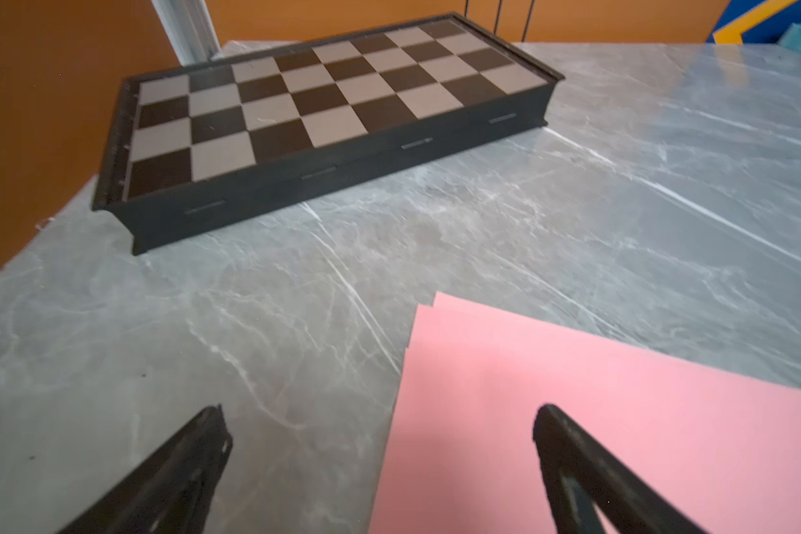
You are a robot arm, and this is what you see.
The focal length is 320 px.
What movement along the gripper's own three axes takes its tips to the black-and-grey checkered board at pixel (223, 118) (m)? Round it. Use signs: + is right and up and forward.
Answer: [-0.11, 0.06, 0.17]
The pink sheet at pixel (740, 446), relative to the gripper: left side or right side?
Answer: right
The pink sheet: how far above or below the gripper axis, as the wrist camera sees it (m)? Round it. Use signs: + is up.
Answer: -0.04
